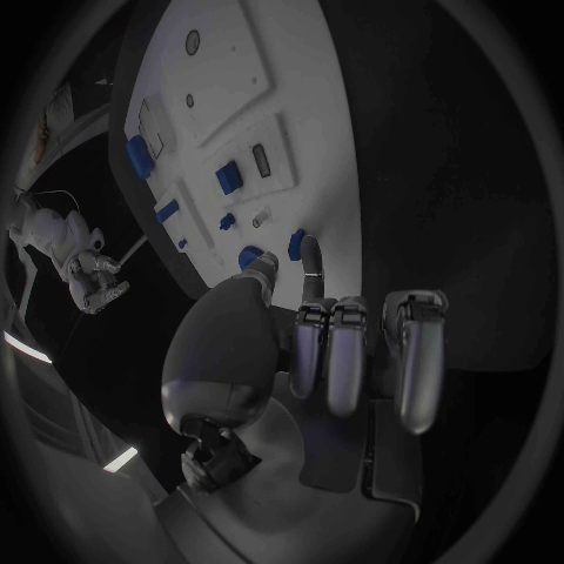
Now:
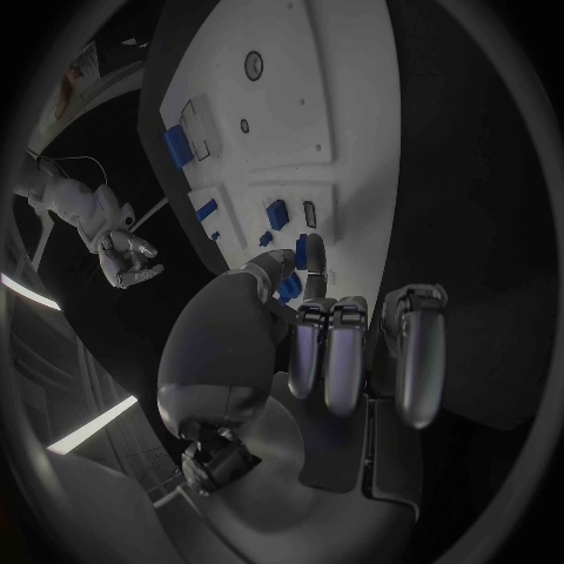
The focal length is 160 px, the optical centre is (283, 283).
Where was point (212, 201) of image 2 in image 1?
[173, 202]
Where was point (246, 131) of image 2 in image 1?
[191, 105]
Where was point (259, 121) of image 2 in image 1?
[201, 90]
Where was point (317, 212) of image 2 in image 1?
[268, 152]
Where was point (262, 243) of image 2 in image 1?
[223, 226]
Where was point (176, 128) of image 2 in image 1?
[137, 138]
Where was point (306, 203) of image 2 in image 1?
[255, 149]
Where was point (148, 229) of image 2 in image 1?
[128, 270]
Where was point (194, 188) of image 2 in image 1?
[158, 198]
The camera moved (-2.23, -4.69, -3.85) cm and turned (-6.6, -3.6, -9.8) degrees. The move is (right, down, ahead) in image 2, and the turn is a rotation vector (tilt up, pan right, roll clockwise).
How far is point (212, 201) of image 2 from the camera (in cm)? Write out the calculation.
Same point in image 1: (173, 202)
Lens distortion: too large to triangulate
Estimated depth ≈ 24.3 cm
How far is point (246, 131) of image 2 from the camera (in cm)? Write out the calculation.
Same point in image 1: (191, 105)
Lens distortion: too large to triangulate
Estimated depth ≈ 13.3 cm
